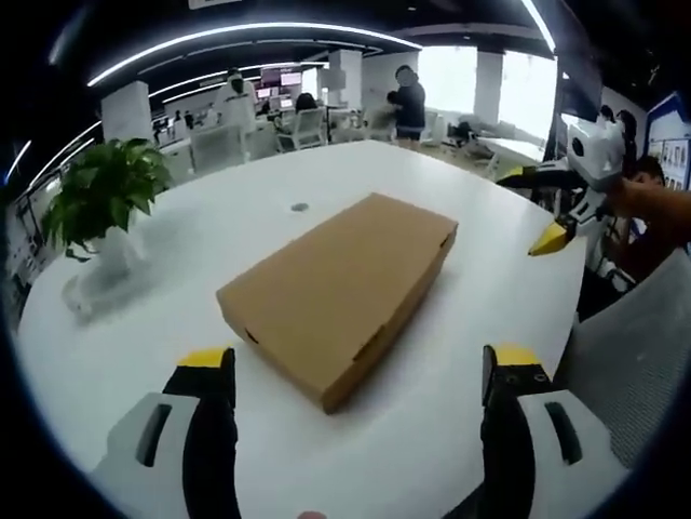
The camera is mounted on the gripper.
distance camera the brown shoe box at (339, 285)
Give it in centimetres.
Answer:
22
Would you say the white table at (455, 431) sits under 30 centimetres away from the camera? (yes/no)
Answer:
yes
Taking depth into account, what's the distance between pixel (284, 133) and pixel (239, 148) (centimetres)?
Answer:
121
